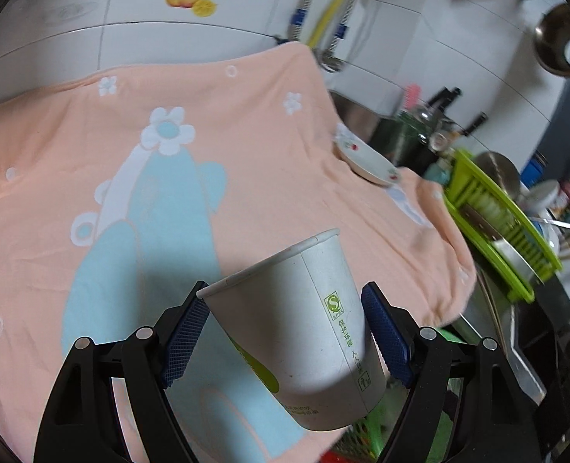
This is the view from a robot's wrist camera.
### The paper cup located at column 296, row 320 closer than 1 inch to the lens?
no

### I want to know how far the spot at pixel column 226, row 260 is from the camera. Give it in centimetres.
Around 25.4 centimetres.

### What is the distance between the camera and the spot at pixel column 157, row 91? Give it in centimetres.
Around 30.2 centimetres.

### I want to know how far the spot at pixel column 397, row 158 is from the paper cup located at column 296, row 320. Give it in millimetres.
Roughly 682 millimetres.

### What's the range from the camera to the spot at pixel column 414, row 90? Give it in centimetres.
Around 54.6 centimetres.

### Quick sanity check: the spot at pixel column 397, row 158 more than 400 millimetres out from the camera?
yes

